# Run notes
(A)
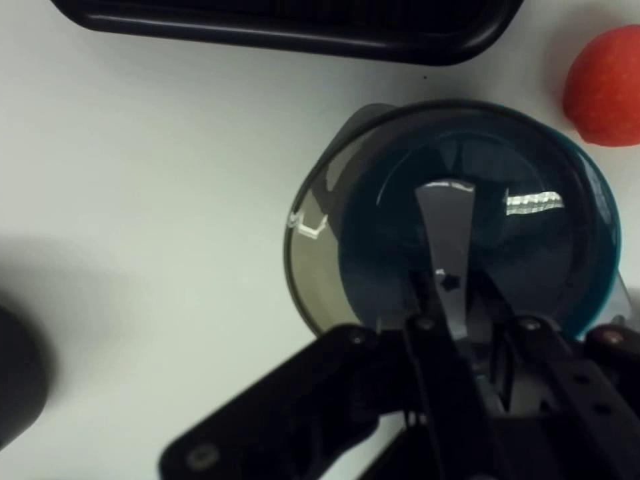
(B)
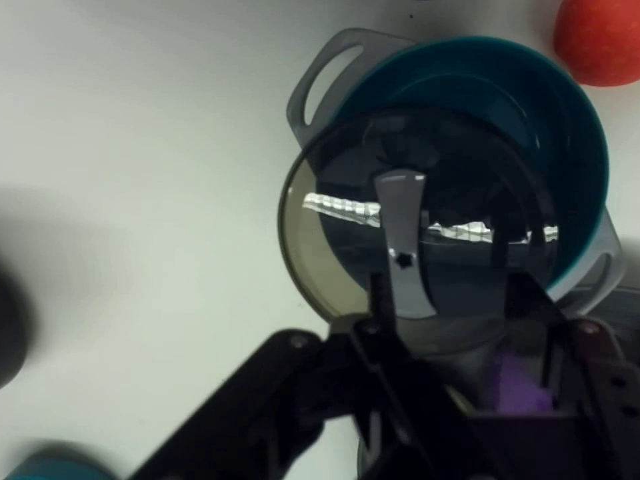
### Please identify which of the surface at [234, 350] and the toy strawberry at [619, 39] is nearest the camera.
The toy strawberry at [619, 39].

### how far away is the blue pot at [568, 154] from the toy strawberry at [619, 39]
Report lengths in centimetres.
5.1 cm.

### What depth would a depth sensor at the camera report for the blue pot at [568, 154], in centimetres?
19.5 cm.

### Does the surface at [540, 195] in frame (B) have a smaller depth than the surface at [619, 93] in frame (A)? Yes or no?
Yes.

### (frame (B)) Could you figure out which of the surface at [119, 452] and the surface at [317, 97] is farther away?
The surface at [119, 452].

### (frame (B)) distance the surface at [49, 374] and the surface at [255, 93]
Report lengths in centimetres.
25.9 cm.

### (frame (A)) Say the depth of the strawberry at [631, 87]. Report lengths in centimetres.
19.7 cm.

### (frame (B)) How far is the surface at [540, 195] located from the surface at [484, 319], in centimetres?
5.5 cm.

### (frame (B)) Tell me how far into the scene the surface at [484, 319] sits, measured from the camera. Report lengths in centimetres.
19.5 cm.

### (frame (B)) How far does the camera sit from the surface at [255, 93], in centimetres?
27.9 cm.

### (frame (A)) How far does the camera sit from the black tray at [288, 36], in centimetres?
25.0 cm.

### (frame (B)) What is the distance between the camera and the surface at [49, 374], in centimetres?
37.2 cm.

